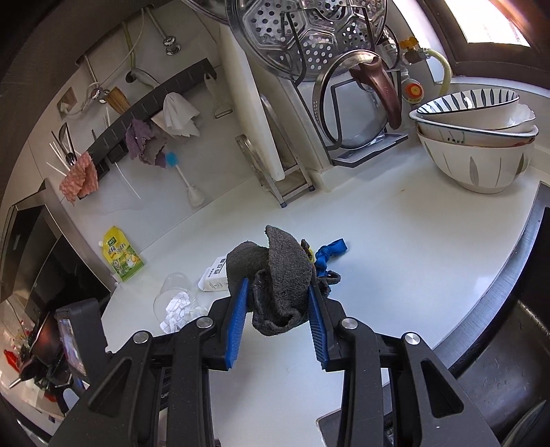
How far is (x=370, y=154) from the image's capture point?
0.32 m

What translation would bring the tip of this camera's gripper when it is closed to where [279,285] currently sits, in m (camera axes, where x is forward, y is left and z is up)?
(-0.005, -0.001, 0.006)

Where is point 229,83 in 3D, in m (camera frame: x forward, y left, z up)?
(0.397, 0.109, 0.356)

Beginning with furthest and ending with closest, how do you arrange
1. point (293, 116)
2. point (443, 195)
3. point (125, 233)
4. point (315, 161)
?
1. point (125, 233)
2. point (315, 161)
3. point (293, 116)
4. point (443, 195)

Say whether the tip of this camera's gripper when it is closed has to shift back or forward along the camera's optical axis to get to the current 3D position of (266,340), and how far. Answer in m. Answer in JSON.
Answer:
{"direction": "forward", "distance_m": 0.071}

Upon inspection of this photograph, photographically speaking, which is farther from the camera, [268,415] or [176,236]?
[176,236]

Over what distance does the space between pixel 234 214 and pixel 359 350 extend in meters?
0.51

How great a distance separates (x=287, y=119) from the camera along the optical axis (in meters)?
0.36

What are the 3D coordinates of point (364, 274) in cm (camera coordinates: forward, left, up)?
(20.9, -9.4, -4.3)

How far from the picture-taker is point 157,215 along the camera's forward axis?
0.59 metres

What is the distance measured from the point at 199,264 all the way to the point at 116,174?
0.43 m

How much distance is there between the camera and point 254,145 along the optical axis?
14.47 inches

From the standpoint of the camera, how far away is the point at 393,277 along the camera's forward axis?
18.5 cm

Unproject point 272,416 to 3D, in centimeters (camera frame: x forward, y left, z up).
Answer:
(12.8, 0.3, -15.3)

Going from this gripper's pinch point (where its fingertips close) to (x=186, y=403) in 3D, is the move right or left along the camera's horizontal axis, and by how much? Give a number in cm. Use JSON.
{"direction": "left", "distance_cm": 2.6}

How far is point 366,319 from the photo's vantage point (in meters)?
0.17

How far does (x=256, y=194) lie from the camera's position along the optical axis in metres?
0.59

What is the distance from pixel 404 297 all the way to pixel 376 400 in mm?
153

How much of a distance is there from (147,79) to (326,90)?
0.51 meters

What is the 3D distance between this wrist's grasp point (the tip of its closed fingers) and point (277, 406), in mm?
109

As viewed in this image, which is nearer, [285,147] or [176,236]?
[285,147]

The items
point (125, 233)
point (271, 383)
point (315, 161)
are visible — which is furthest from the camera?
point (125, 233)

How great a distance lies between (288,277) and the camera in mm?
127

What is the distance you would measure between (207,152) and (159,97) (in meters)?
0.22

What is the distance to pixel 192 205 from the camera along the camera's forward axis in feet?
1.99

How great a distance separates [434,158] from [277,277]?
26.2 centimetres

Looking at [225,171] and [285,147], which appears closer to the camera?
[285,147]
